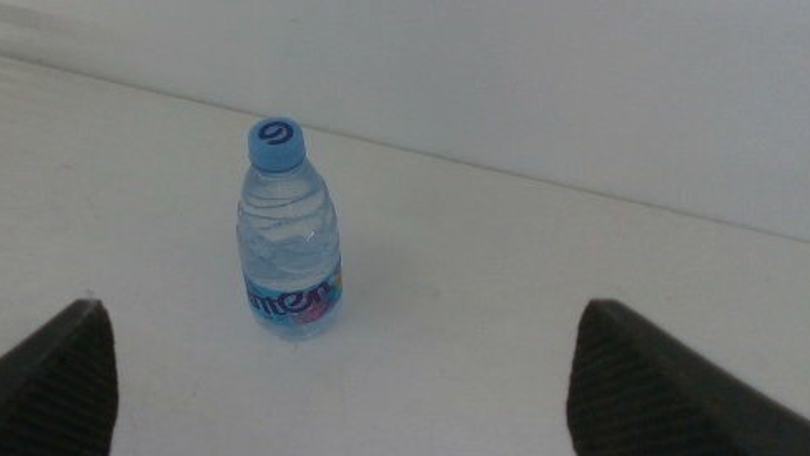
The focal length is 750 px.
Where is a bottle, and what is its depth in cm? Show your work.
Location: (286, 213)
Endpoints: (237, 234), (336, 224)
Size in the image = √((336 − 237)² + (234 − 224)²) = 100 px
Actual size ≈ 6.1 cm
Distance from the camera = focal length × actual size ÷ size in the image = 750 × 6.1 ÷ 100 = 45.8 cm
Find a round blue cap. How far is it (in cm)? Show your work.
Location: (275, 138)
Endpoints: (248, 145), (303, 145)
Size in the image = 303 − 248 = 55 px
Actual size ≈ 3.0 cm
Distance from the camera = focal length × actual size ÷ size in the image = 750 × 3.0 ÷ 55 = 40.9 cm
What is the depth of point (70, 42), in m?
0.758
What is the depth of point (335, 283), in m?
0.489
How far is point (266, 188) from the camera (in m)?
0.427
